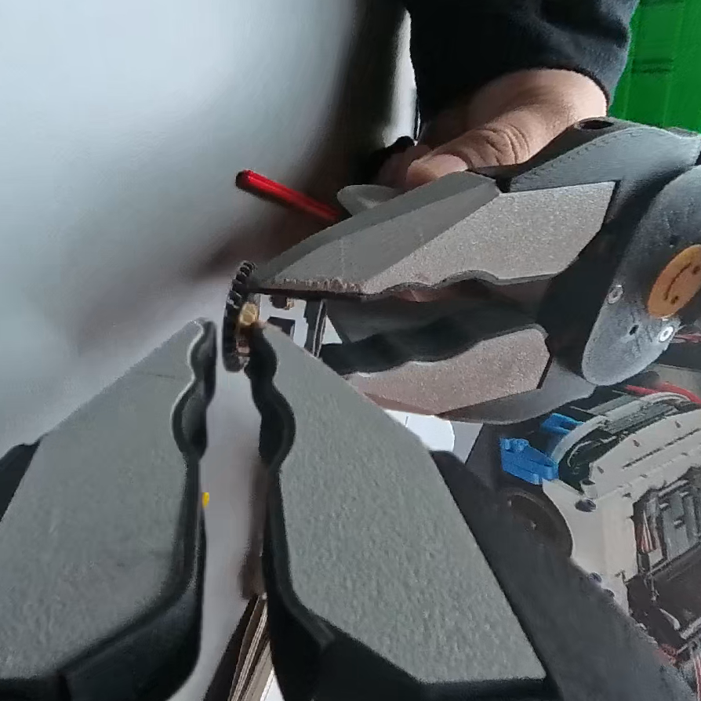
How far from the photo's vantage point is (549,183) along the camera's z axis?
0.578 feet

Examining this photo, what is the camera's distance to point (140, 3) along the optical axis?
6.14 inches

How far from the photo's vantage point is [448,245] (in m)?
0.167

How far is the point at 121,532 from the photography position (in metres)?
0.075

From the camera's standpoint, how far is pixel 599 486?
20.50 inches
